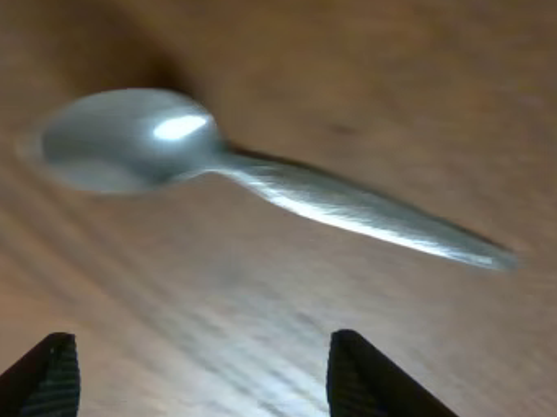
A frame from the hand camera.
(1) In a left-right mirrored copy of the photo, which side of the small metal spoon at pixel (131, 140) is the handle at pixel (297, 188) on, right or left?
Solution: Left.
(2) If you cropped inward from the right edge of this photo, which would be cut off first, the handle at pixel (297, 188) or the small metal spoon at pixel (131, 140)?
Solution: The handle.
